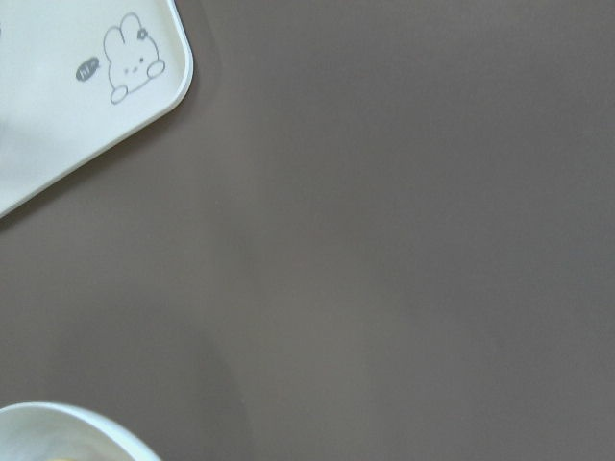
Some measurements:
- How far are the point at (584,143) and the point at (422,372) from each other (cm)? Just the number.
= 15.4
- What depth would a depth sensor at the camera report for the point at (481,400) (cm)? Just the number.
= 24.9
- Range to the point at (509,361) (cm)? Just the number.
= 24.4
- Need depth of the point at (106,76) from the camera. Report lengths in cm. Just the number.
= 36.5
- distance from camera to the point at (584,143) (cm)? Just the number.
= 23.3
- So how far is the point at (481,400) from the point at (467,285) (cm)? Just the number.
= 6.4
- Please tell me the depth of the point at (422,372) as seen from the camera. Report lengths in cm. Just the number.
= 26.2
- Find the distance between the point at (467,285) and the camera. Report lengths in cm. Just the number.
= 25.4
